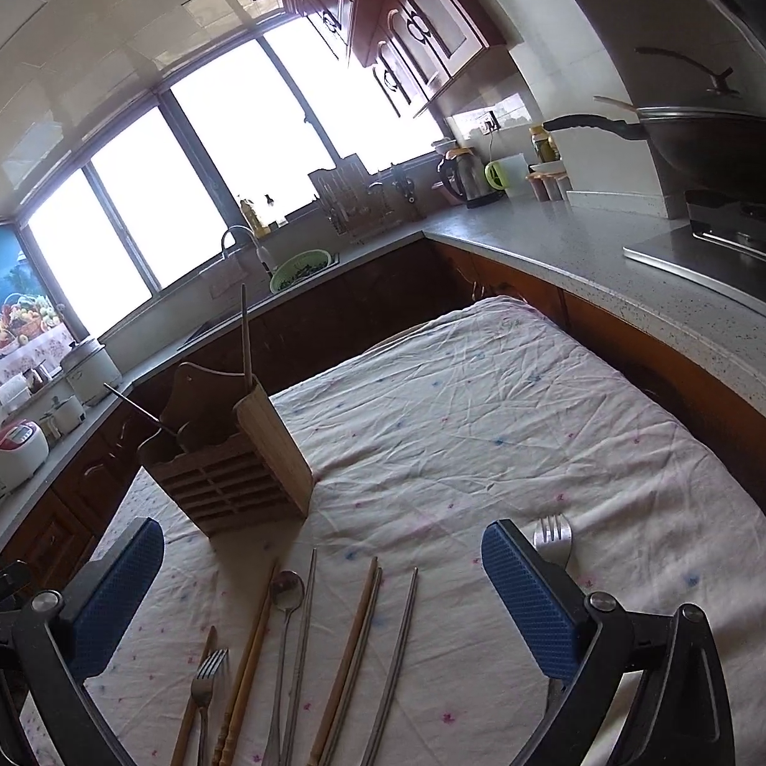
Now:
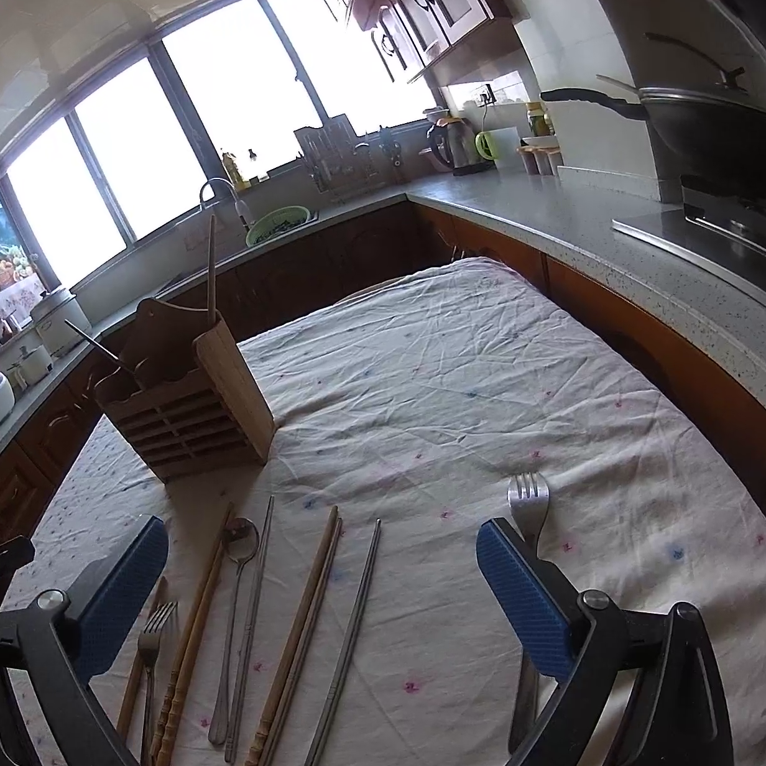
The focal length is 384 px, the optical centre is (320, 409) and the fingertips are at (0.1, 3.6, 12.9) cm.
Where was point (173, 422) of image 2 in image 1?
[217, 482]
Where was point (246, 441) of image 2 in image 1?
[288, 498]
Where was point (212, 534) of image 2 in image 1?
[259, 586]
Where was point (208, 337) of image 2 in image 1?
[247, 402]
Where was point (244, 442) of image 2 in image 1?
[286, 499]
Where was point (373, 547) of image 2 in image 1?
[411, 593]
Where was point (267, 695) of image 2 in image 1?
[316, 731]
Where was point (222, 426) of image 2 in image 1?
[264, 485]
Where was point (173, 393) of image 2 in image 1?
[216, 455]
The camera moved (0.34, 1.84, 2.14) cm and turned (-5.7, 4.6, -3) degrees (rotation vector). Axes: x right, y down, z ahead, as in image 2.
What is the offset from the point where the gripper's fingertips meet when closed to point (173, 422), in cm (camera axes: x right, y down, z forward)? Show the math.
Match in image 1: (217, 482)
Lens distortion: too large to triangulate
Depth: about 35.3 cm
Right of the camera: about -14.2 cm
Down from the camera: about 1.3 cm
From the fingertips = (right, down, depth) - fingertips = (-14.2, 1.3, 35.3) - (0.1, 3.6, 12.9) = (-14.3, -2.3, 22.4) cm
If I closed now, would that point be between the fingertips? no
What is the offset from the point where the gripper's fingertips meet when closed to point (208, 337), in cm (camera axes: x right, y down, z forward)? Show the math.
Match in image 1: (247, 402)
Lens distortion: too large to triangulate
Depth: about 32.4 cm
Right of the camera: about -9.9 cm
Down from the camera: about -6.4 cm
From the fingertips = (right, down, depth) - fingertips = (-9.9, -6.4, 32.4) - (0.1, 3.6, 12.9) = (-10.0, -10.0, 19.5) cm
If I closed now, would that point be between the fingertips? no
